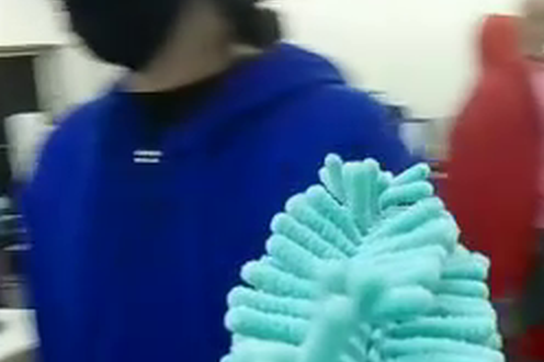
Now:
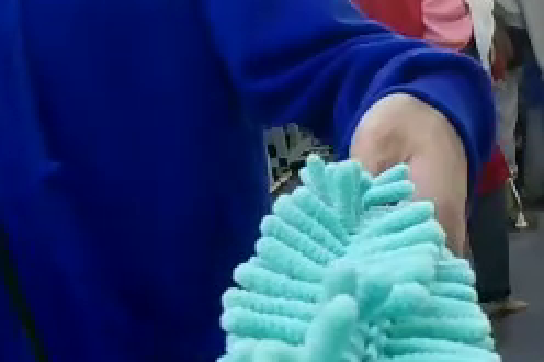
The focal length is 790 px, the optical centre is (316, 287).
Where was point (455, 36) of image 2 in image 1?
out of view
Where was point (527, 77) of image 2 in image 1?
out of view
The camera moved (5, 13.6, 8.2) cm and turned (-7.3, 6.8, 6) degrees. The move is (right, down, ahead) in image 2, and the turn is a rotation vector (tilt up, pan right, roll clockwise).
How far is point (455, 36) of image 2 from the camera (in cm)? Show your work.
In image 1: out of view, so can't triangulate
Depth by eye ≈ 216.3 cm
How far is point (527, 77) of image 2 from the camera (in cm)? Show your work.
In image 1: out of view, so can't triangulate
Depth by eye ≈ 304.9 cm
